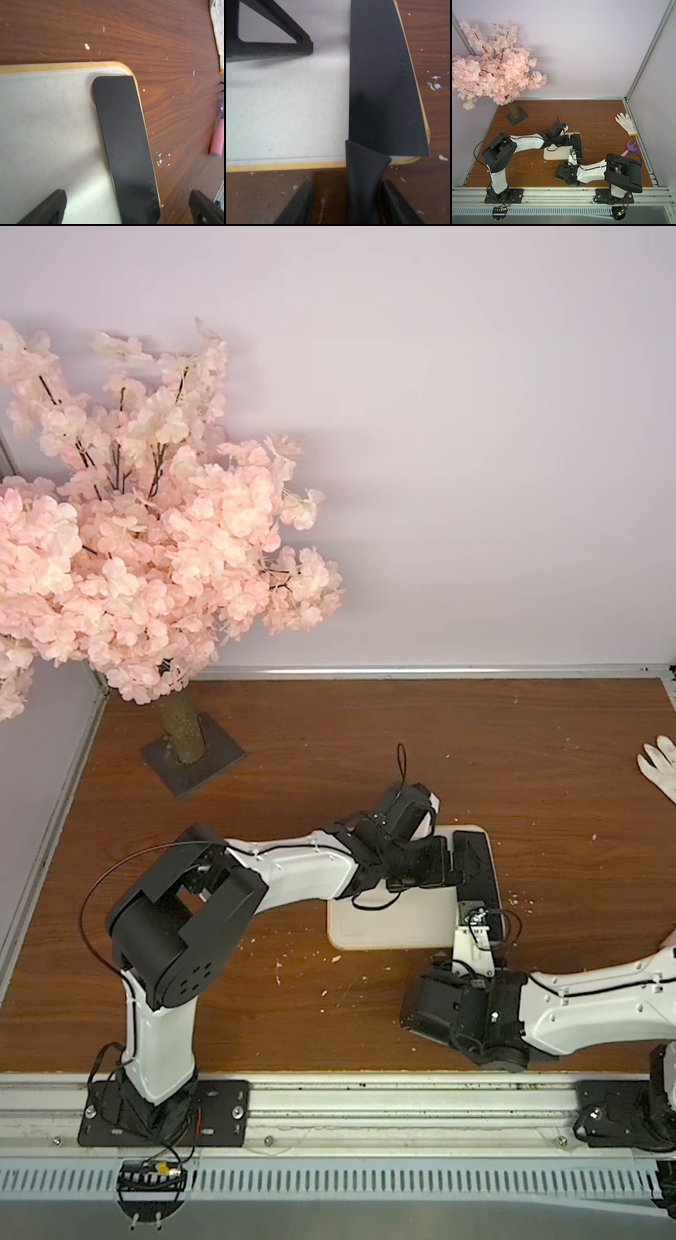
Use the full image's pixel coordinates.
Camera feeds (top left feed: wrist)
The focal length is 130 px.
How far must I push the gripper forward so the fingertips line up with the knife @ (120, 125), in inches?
2.1 in

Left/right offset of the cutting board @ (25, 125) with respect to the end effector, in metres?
0.068 m to the left

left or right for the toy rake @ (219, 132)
Right

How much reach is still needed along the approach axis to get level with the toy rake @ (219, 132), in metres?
0.204 m

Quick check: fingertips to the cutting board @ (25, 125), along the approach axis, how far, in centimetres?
1.0 cm

